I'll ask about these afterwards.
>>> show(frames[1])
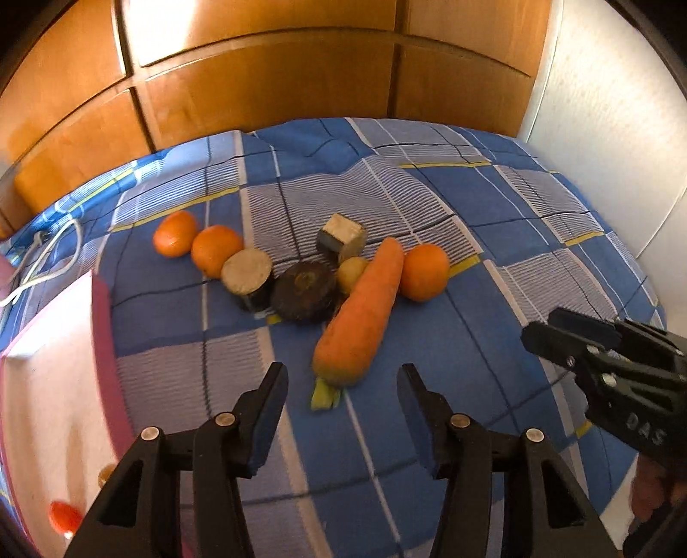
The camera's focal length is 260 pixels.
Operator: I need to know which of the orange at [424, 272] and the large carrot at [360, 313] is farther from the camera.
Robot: The orange is deeper.
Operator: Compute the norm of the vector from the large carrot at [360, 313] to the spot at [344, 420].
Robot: It comes to 60 mm.
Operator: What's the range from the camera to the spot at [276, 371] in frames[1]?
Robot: Looks like 101 mm.
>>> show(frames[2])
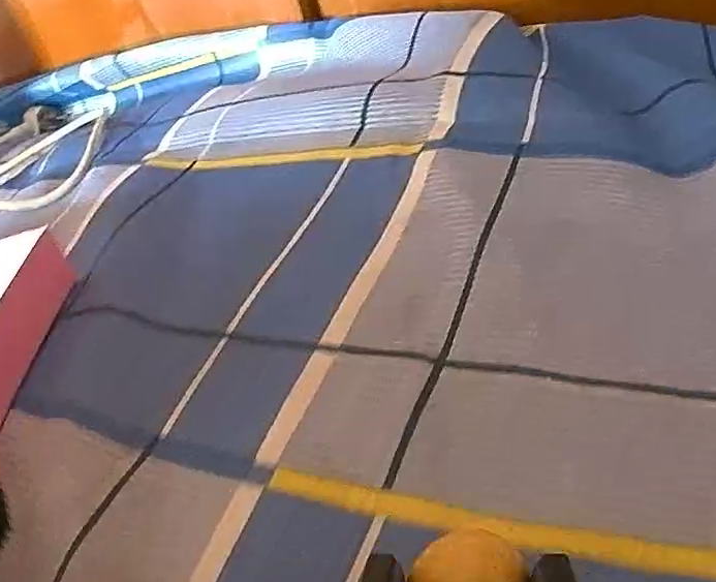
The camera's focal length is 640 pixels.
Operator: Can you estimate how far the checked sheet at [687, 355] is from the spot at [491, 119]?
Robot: Roughly 146 mm in a straight line.
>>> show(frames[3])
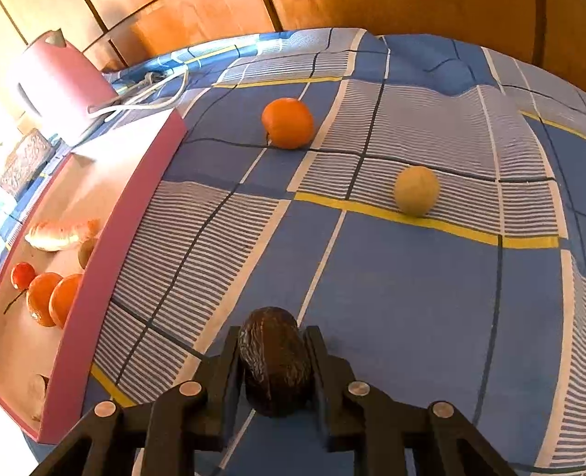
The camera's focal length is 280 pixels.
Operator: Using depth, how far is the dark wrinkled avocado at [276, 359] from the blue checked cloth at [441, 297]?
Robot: The distance is about 83 mm.
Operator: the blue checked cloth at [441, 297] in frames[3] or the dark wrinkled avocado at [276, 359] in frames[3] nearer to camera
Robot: the dark wrinkled avocado
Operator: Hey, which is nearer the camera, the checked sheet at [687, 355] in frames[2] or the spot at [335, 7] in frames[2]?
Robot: The checked sheet at [687, 355] in frames[2].
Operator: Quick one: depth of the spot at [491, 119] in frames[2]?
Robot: 265 mm, roughly.
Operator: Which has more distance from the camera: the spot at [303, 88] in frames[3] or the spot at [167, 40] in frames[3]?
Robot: It would be the spot at [167, 40] in frames[3].
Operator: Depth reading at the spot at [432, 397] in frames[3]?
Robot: Roughly 94 mm.
